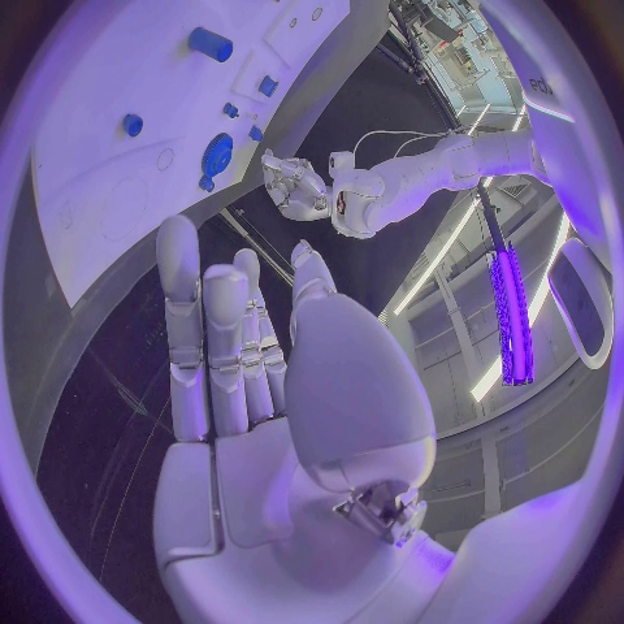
* **true distance the spot at x=420, y=243 to the spot at x=233, y=213:** 4.5 ft
* **measured distance the spot at x=388, y=258 to the spot at x=417, y=233:** 1.0 ft
* **the spot at x=388, y=258 z distance from camera:** 4.0 ft
